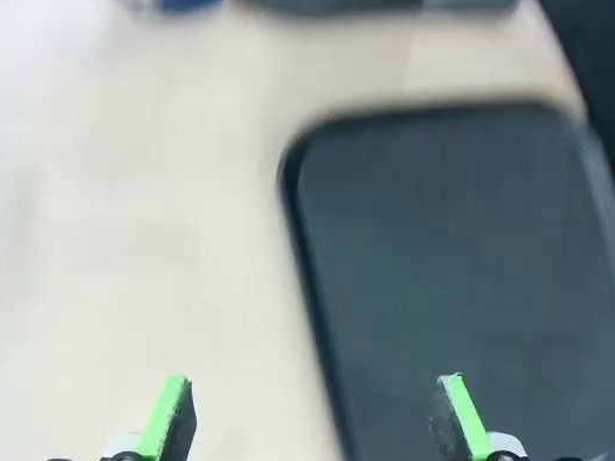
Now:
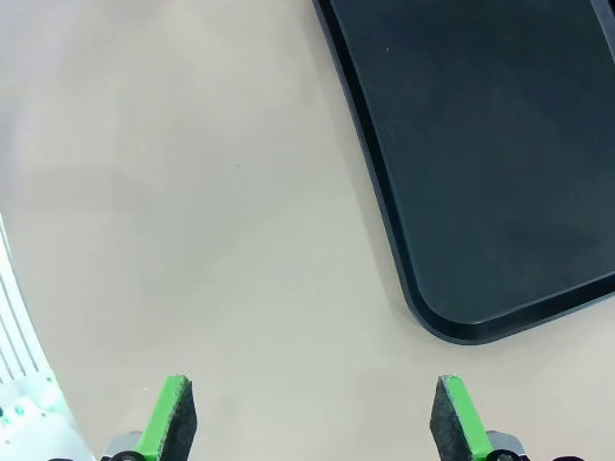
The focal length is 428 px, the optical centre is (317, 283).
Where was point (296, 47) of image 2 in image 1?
[257, 232]
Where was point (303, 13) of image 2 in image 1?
[269, 190]
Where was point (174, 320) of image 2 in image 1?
out of view
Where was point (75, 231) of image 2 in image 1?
[23, 389]
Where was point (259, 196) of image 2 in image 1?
[206, 394]
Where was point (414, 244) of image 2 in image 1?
[366, 457]
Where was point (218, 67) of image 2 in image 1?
[173, 245]
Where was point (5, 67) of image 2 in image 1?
out of view
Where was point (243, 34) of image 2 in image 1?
[202, 209]
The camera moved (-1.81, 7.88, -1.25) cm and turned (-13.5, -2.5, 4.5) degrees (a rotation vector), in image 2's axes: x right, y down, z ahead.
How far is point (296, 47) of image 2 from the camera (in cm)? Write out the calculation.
In image 1: (257, 232)
Lens distortion: too large to triangulate
Estimated depth ≈ 29.1 cm
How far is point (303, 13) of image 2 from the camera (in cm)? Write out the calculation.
In image 1: (269, 190)
Lens distortion: too large to triangulate
Estimated depth ≈ 28.5 cm
